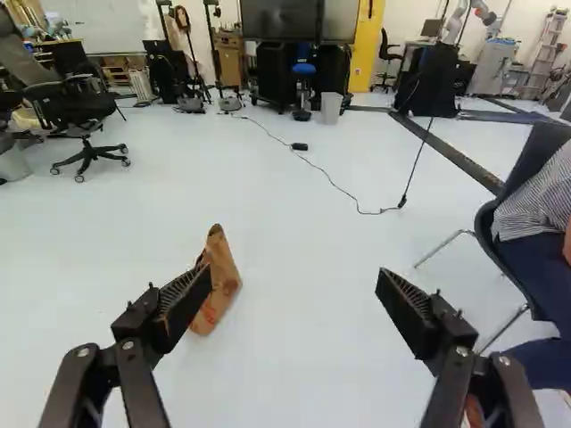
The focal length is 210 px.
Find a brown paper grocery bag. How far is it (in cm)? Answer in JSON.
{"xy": [222, 277], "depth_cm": 100.4}
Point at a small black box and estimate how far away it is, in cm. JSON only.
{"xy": [298, 146], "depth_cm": 252.1}
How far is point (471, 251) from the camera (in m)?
1.368
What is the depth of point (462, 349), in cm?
10.5
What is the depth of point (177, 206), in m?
1.677
